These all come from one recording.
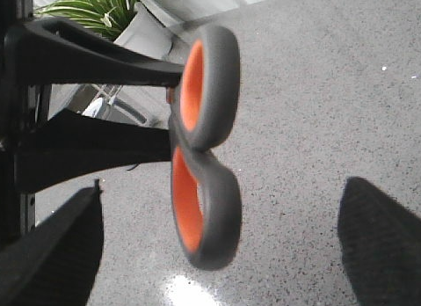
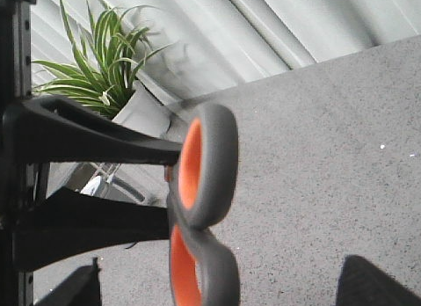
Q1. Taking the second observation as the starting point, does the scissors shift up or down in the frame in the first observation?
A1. up

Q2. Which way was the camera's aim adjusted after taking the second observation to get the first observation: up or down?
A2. down

